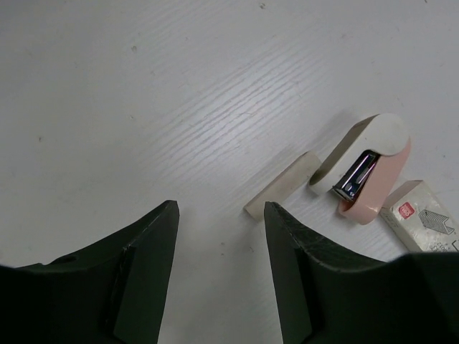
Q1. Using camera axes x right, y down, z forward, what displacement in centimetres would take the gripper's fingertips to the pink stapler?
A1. (8.7, -2.1, 1.9)

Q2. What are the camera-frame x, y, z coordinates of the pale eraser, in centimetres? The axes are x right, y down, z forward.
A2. (3.0, 0.6, 16.9)

